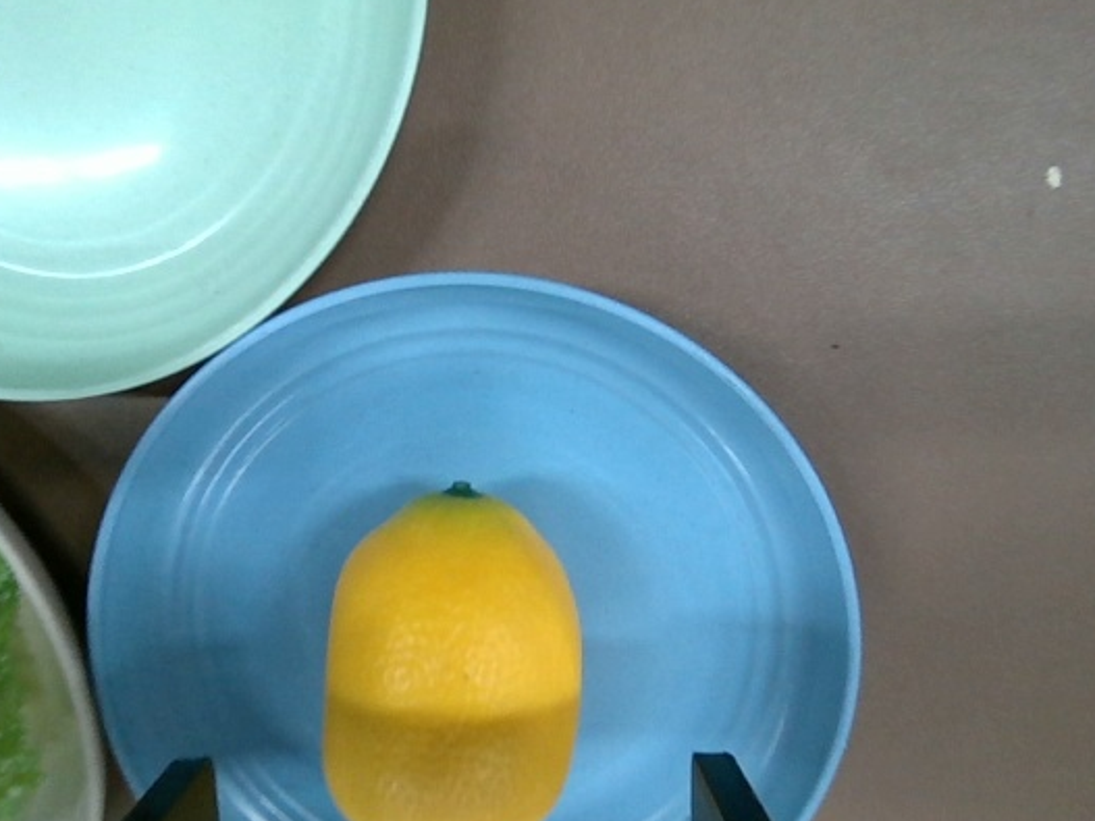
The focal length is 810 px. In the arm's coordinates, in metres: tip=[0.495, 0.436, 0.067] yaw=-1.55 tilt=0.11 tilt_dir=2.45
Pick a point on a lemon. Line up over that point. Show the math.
Lemon: pixel (453, 645)
Spot straight below the gripper: (458, 753)
Offset right in the image ≈ -0.001 m
Offset up in the image ≈ 0.023 m
Image right, in the arm's axes = (cos(yaw), sin(yaw)) = (cos(-1.55), sin(-1.55)) = (0.021, -1.000)
Image up, in the arm's axes = (-sin(yaw), cos(yaw)) = (1.000, 0.021)
Move = offset right × image right + offset up × image up = -0.001 × (0.021, -1.000) + 0.023 × (1.000, 0.021) = (0.023, 0.001) m
New position = tip + move = (0.495, 0.436) + (0.023, 0.001) = (0.518, 0.437) m
Length of the move = √(0.023² + 0.001²) = 0.023 m
Lined up before the move (within 0.02 m)? 0.023 ≥ 0.02, so no
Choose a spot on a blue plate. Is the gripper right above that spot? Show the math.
Blue plate: pixel (541, 391)
Spot straight below the gripper: (458, 753)
Offset right in the image ≈ 0.017 m
Offset up in the image ≈ 0.072 m
Image right, in the arm's axes = (cos(yaw), sin(yaw)) = (cos(-1.55), sin(-1.55)) = (0.021, -1.000)
Image up, in the arm's axes = (-sin(yaw), cos(yaw)) = (1.000, 0.021)
Move = offset right × image right + offset up × image up = 0.017 × (0.021, -1.000) + 0.072 × (1.000, 0.021) = (0.072, -0.015) m
New position = tip + move = (0.495, 0.436) + (0.072, -0.015) = (0.567, 0.421) m
Length of the move = √(0.072² + (-0.015)²) = 0.074 m
Lined up (within 0.02 m)? 0.074 ≥ 0.02, so no
